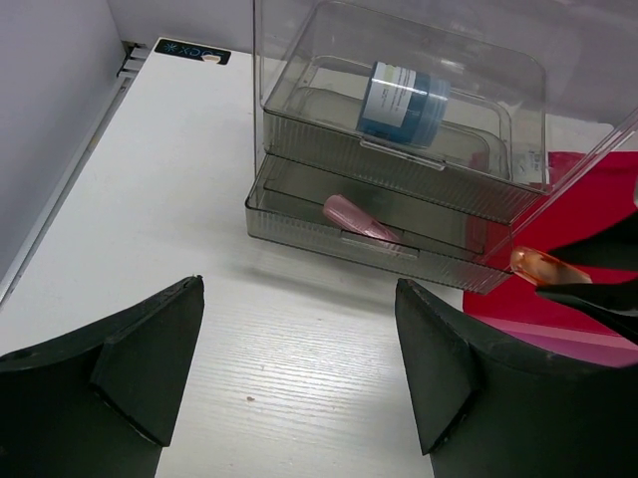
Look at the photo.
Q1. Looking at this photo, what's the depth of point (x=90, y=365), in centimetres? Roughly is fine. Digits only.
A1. 8

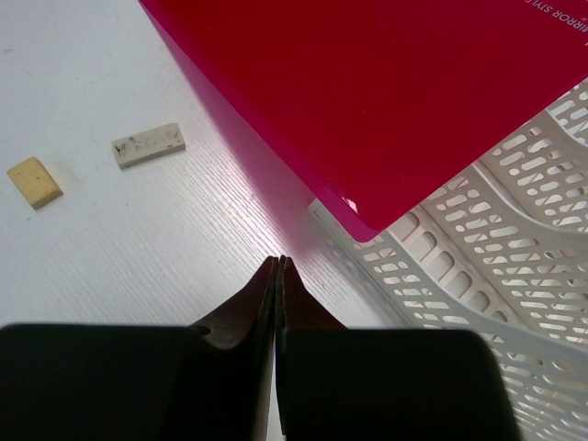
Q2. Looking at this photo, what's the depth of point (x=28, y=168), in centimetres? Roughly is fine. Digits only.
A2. 27

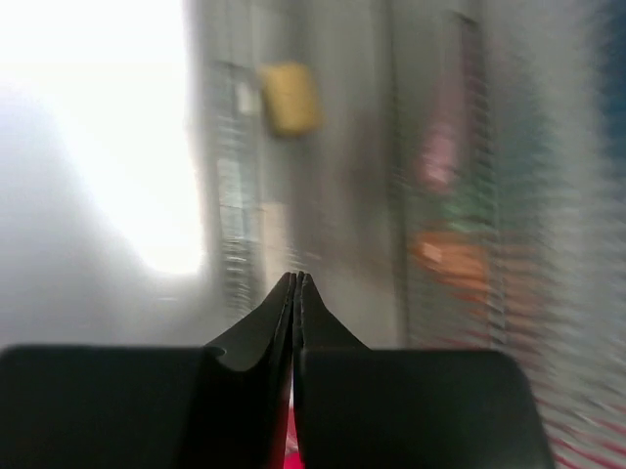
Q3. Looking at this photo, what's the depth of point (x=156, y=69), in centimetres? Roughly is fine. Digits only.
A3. 18

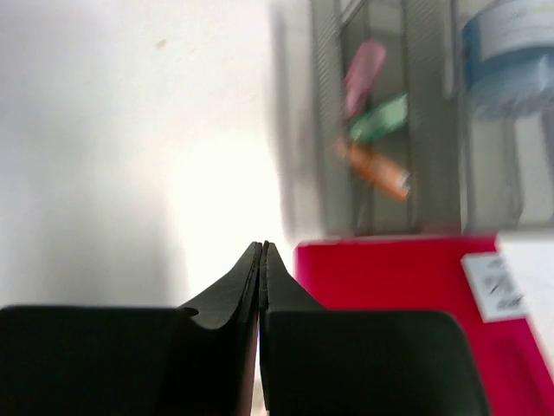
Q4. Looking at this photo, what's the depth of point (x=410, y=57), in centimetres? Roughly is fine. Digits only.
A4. 26

